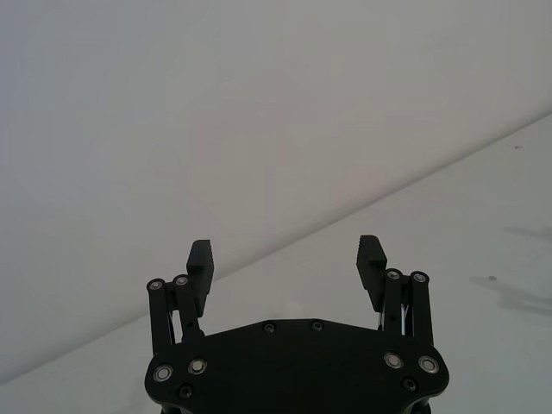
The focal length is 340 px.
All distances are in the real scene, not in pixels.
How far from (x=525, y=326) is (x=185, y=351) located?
0.961 ft

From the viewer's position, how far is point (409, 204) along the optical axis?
45.5 centimetres

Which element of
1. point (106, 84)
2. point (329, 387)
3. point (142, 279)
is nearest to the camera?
point (329, 387)

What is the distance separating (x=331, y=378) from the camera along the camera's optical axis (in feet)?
0.316

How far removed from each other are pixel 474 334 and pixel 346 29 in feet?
1.056

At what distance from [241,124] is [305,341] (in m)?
0.279

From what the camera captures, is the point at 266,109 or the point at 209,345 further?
the point at 266,109

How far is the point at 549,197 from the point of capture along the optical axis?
41.5cm

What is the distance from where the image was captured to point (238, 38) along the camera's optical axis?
12.47 inches

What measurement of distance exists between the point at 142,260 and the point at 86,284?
63 millimetres

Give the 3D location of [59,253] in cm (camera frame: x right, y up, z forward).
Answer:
(-21.6, -4.5, 33.7)

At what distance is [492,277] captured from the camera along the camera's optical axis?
324 mm

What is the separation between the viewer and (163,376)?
0.099 metres

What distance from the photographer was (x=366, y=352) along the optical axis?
0.340 ft

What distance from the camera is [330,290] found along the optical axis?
1.191 feet

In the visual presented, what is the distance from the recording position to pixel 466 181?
0.480 metres

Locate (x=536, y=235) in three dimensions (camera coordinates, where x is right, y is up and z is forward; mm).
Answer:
(284, -30, 365)

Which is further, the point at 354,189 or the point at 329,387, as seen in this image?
the point at 354,189

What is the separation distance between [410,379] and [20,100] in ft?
1.044

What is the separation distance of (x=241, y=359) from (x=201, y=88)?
0.895 ft

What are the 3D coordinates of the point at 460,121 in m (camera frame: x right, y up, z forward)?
(0.280, 0.132, 0.509)

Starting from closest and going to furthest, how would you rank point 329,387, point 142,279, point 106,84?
point 329,387
point 106,84
point 142,279

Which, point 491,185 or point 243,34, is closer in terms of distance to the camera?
point 243,34
